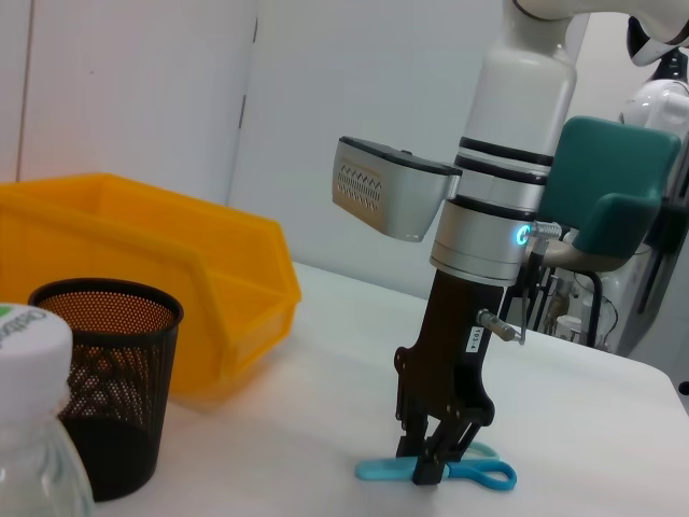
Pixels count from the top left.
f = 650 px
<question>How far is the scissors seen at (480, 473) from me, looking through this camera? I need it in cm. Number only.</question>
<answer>46.7</answer>
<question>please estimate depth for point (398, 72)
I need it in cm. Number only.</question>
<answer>82.6</answer>
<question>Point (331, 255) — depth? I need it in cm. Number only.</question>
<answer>90.6</answer>
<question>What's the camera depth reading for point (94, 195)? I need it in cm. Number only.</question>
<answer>59.8</answer>
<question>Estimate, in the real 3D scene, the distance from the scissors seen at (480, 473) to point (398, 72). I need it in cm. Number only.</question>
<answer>52.8</answer>
